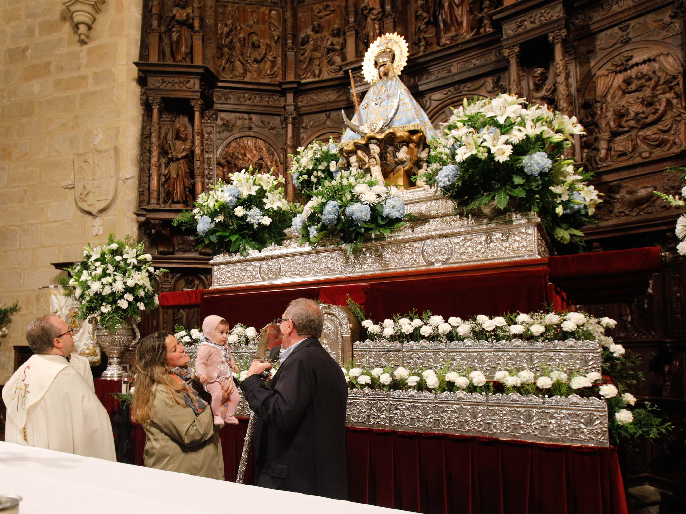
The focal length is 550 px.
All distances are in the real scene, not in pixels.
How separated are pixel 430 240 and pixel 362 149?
5.55ft

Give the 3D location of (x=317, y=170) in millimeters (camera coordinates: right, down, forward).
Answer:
(-304, -1015, 6471)

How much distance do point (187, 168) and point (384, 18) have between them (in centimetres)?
414

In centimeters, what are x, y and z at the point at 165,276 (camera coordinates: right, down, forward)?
(-289, 31, 901)

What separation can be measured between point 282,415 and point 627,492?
10.8 ft

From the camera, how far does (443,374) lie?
3748 millimetres

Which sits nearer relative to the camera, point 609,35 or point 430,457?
point 430,457

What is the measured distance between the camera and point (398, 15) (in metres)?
9.30

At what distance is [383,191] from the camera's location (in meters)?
4.77

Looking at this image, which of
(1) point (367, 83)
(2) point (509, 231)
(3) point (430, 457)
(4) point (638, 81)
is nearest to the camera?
(3) point (430, 457)

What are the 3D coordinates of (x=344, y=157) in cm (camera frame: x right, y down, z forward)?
(2, -110, 616)

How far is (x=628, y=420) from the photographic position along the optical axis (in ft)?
10.7

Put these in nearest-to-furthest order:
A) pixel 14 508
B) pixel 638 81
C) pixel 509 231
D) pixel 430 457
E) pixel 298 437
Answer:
1. pixel 14 508
2. pixel 298 437
3. pixel 430 457
4. pixel 509 231
5. pixel 638 81

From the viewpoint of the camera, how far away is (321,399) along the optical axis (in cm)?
304

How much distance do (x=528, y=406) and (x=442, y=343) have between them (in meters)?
0.76

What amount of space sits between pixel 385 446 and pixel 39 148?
943 cm

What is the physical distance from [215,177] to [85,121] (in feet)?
9.07

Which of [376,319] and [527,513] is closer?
[527,513]

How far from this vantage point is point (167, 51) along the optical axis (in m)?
9.60

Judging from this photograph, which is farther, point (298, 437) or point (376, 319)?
point (376, 319)

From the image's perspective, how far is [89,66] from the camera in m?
10.0

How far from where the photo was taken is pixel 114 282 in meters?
6.74

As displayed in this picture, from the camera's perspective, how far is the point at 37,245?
32.9ft
